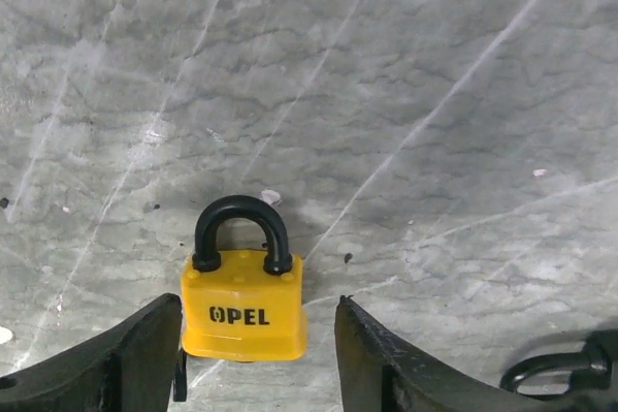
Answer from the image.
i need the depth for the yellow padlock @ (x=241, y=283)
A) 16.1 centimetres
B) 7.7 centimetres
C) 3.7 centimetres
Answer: A
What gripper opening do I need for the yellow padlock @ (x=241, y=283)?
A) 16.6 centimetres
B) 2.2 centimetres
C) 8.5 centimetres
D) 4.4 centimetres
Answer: D
